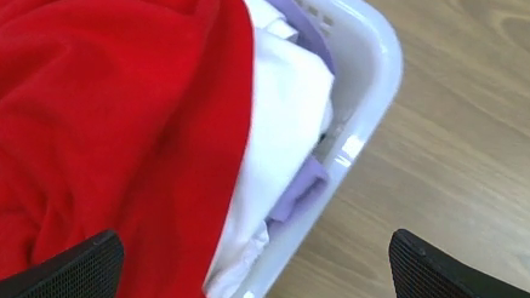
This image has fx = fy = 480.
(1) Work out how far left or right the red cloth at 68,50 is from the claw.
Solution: It comes to 75 mm to the left.
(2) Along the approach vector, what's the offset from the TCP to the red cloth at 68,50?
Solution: Roughly 80 mm.
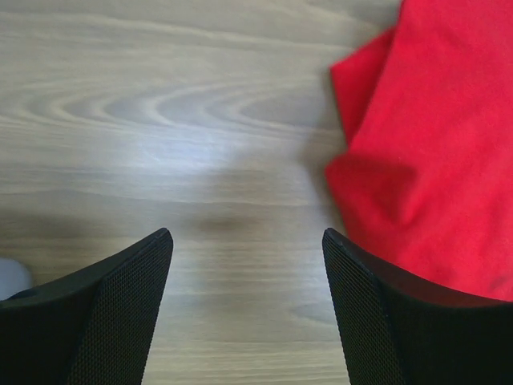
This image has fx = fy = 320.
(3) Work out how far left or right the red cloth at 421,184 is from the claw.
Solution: It comes to 108 mm to the right.
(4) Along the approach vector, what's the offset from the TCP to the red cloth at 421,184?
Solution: Roughly 49 mm.
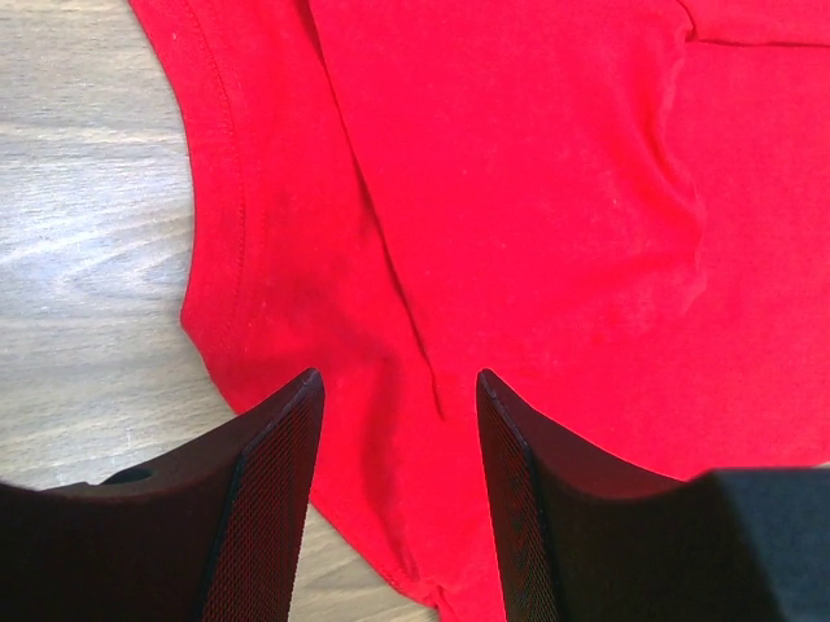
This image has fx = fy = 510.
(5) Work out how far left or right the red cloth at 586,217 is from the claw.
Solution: It comes to 86 mm to the right.
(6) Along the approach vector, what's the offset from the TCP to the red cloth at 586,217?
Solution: Roughly 108 mm.
